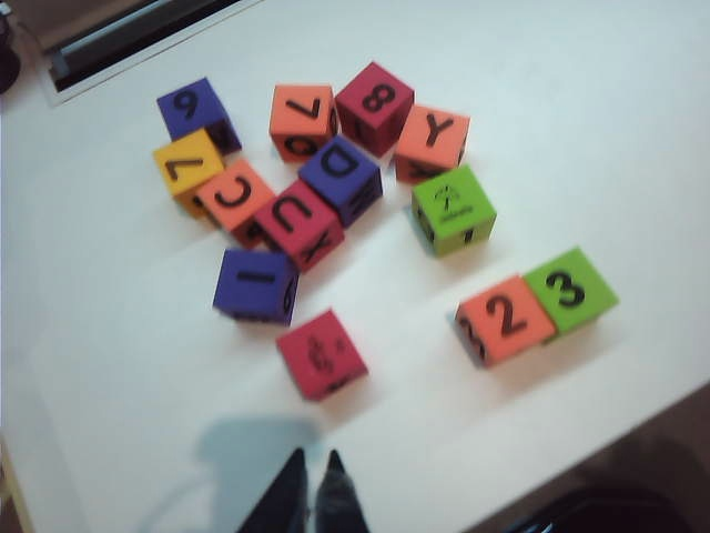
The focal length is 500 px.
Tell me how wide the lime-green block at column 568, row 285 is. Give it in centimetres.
Just about 4.8 cm.
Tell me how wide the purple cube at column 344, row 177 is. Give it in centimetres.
Just about 6.6 cm.
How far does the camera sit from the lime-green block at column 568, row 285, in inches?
Depth: 14.5 in.
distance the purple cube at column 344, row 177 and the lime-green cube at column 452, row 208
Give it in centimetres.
Around 9.2 cm, point to point.
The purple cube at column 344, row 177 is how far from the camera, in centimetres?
Around 41.6 cm.
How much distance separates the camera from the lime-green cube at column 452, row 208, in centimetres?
About 39.9 cm.
